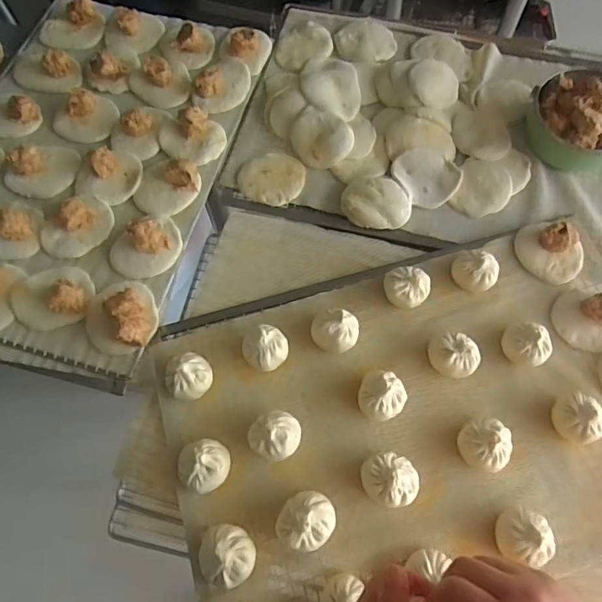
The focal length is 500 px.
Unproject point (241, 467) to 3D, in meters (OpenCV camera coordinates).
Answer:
(-0.067, 0.188, 0.558)

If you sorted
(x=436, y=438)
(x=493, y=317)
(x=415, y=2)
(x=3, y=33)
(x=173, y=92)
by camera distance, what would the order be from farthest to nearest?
(x=415, y=2), (x=3, y=33), (x=173, y=92), (x=493, y=317), (x=436, y=438)

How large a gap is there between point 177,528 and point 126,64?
678 mm

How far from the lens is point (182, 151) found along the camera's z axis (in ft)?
2.341

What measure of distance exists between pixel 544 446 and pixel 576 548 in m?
0.105

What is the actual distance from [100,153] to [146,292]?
0.697 ft

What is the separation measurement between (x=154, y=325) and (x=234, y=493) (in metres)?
0.225

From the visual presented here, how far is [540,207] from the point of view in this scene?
27.58 inches

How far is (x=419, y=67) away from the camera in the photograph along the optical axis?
758 millimetres

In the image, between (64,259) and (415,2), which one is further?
(415,2)

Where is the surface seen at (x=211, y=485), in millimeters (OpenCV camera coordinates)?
(-97, 199, 533)

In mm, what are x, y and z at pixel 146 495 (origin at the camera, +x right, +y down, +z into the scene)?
(-176, 220, 564)

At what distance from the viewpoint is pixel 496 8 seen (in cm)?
163.4

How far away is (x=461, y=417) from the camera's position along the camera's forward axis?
1.866ft

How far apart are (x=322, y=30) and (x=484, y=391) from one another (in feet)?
2.054

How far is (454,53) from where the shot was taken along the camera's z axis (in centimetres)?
80.3

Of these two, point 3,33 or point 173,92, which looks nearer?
point 173,92

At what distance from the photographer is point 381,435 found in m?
0.567

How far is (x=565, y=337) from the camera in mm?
614

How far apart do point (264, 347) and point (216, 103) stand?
409 millimetres

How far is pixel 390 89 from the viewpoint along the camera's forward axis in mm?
759

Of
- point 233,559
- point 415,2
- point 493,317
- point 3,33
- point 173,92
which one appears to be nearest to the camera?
point 233,559

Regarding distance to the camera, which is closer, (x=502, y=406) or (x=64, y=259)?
(x=502, y=406)
